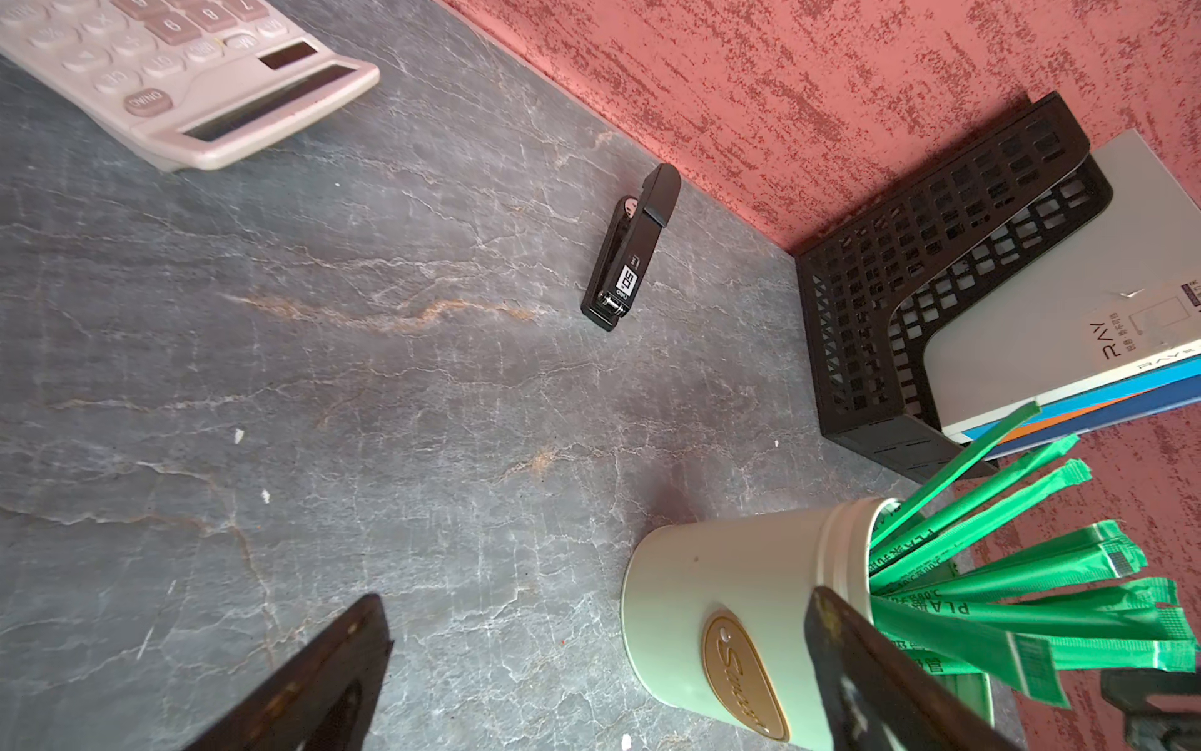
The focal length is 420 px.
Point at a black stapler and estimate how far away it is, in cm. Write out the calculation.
Position in the image: (640, 214)
Edges: (596, 322), (663, 164)
Size in pixels = √((663 - 596)² + (322 - 164)²) = 172 px
Physical size ≈ 14.7 cm
Distance from the camera = focal length · physical size / size in pixels = 420 · 14.7 / 172 = 35.9 cm
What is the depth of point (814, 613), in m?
0.091
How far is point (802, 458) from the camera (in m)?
0.454
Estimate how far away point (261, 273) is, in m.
0.220
